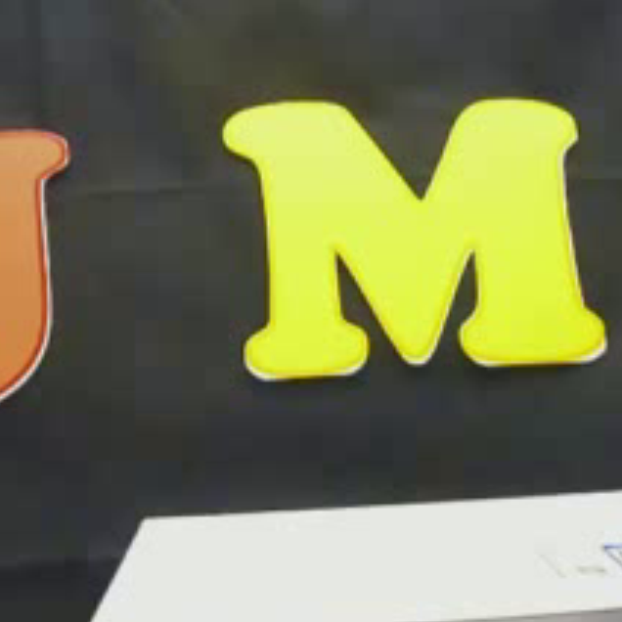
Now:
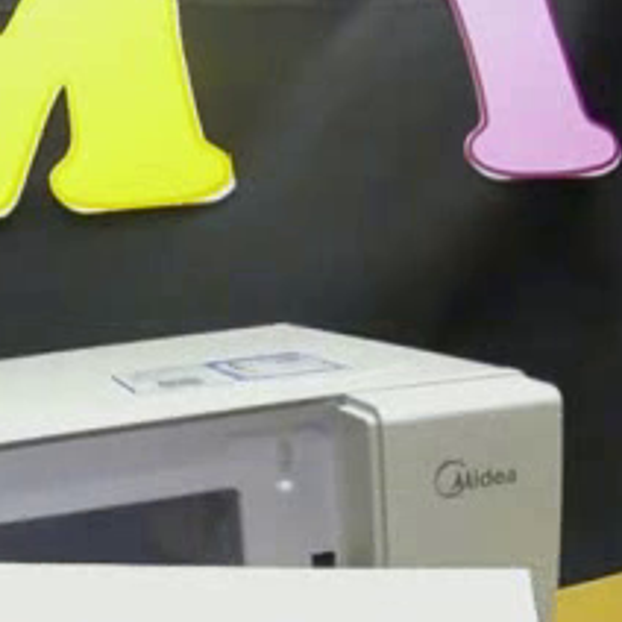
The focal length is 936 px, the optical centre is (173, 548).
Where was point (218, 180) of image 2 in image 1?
[593, 343]
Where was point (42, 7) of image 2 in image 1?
[454, 175]
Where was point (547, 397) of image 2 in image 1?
out of view
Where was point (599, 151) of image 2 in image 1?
out of view
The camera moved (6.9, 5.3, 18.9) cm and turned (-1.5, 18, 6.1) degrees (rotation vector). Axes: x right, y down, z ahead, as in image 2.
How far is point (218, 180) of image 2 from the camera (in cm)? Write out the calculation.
Match in image 1: (593, 343)
Lens distortion: too large to triangulate
Depth: about 68.8 cm
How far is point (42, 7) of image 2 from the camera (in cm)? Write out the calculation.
Match in image 1: (454, 175)
Lens distortion: too large to triangulate
Depth: about 61.5 cm
